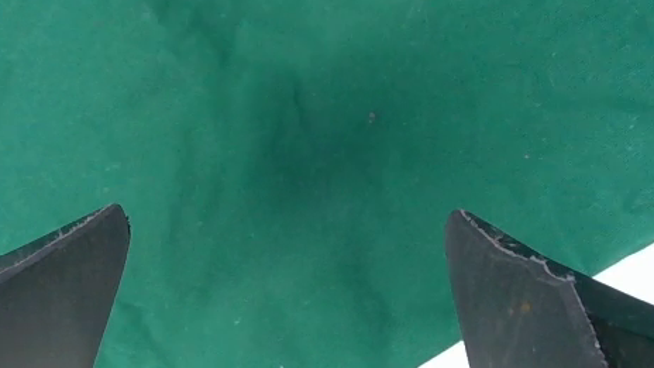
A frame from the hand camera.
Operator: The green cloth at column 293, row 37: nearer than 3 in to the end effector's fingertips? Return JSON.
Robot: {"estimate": false}
